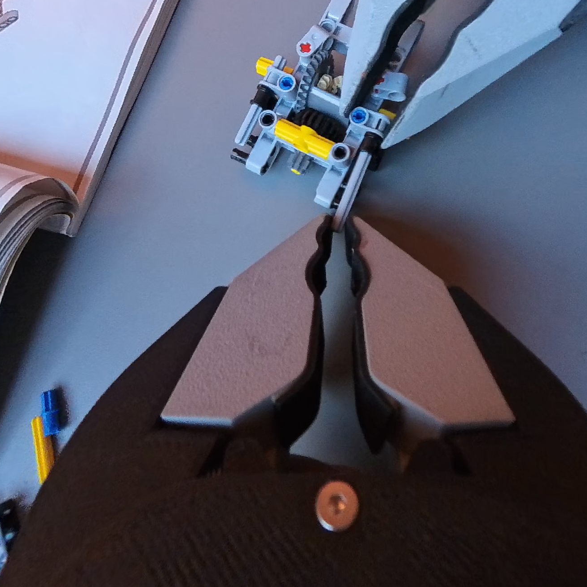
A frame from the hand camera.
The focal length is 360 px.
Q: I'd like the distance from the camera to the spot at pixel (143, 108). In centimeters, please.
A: 17.2 cm
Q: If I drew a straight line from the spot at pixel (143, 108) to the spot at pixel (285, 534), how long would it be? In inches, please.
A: 7.2 in
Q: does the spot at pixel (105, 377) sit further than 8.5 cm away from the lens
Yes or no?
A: yes
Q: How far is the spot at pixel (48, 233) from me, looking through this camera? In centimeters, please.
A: 16.9 cm
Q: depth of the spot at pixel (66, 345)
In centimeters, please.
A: 16.2 cm
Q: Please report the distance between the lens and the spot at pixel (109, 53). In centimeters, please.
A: 17.2 cm
